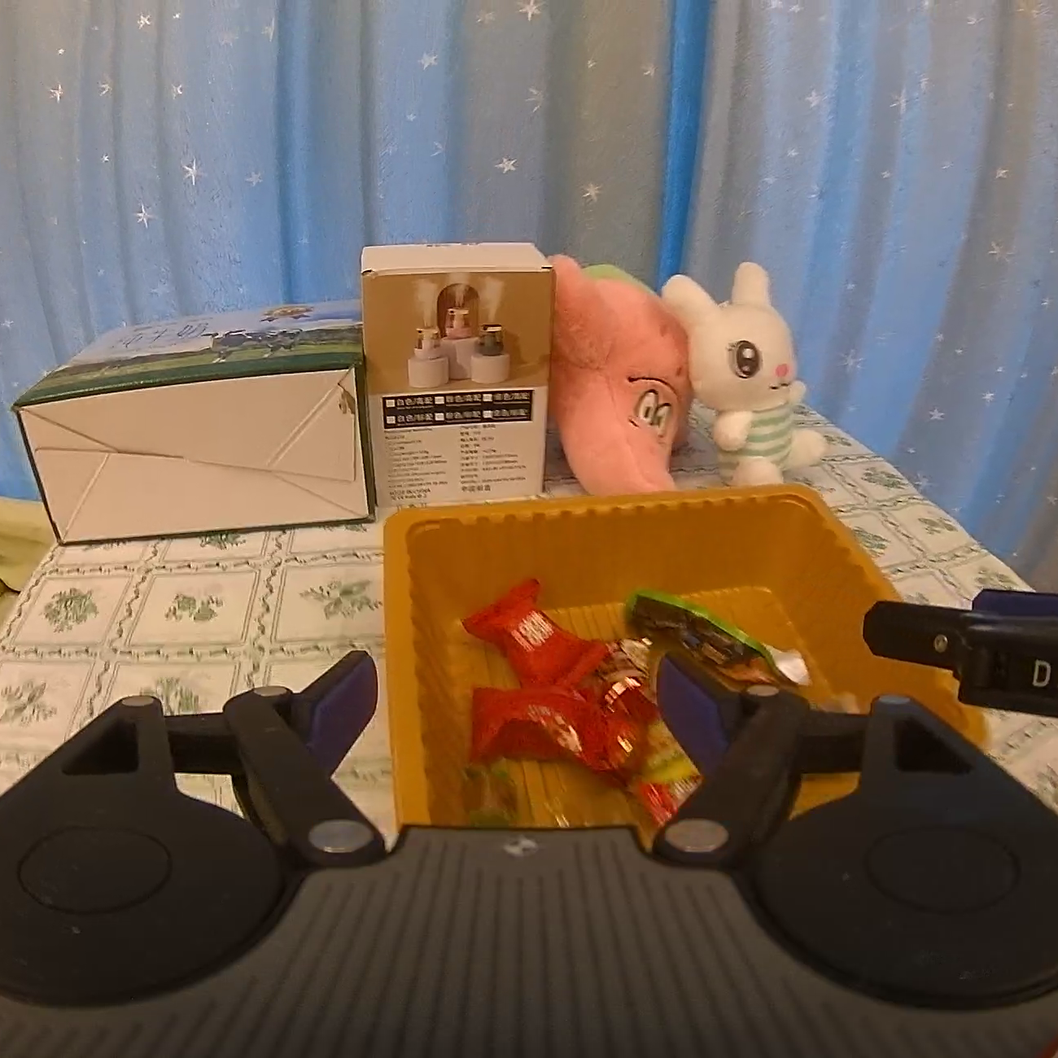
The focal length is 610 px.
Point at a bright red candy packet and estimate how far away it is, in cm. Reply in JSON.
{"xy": [541, 652], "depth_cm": 30.9}
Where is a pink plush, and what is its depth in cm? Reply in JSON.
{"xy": [618, 391], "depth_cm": 46.2}
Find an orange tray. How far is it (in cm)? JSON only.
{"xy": [767, 560], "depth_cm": 38.0}
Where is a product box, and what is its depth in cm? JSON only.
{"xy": [233, 420], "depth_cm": 38.2}
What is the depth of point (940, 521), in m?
0.469
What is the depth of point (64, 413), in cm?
34.4
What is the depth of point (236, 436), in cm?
38.8
